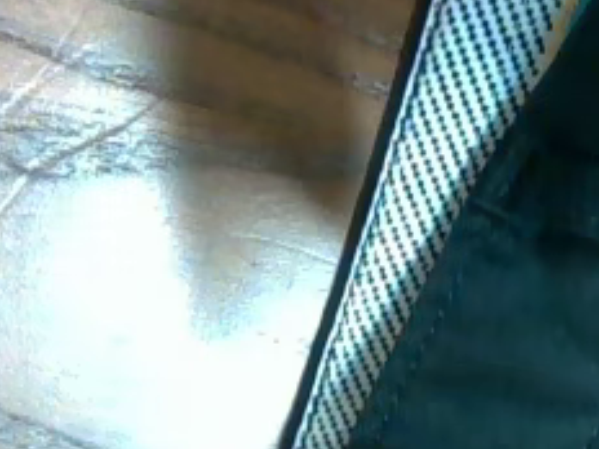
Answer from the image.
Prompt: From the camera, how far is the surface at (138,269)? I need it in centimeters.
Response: 13.0

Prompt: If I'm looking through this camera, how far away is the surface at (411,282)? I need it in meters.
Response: 0.130

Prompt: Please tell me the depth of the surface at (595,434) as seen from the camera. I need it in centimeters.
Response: 13.2

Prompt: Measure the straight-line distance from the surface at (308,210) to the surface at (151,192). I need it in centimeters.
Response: 2.2

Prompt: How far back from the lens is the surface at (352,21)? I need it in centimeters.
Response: 11.7

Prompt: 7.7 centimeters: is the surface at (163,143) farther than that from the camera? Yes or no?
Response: Yes

